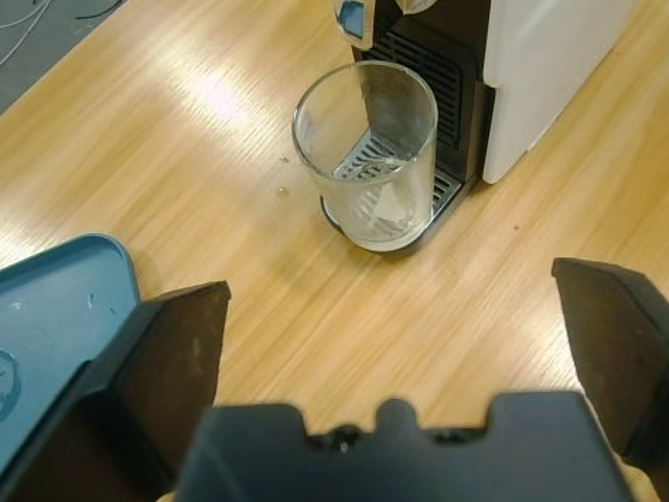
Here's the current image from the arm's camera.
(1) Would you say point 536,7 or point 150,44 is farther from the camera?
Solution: point 150,44
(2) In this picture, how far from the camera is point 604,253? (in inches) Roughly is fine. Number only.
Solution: 11
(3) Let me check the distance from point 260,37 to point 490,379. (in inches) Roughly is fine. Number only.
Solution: 14
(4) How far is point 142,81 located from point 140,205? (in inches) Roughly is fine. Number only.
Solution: 5
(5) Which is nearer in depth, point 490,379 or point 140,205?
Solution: point 490,379
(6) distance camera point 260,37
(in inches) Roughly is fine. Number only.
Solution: 17
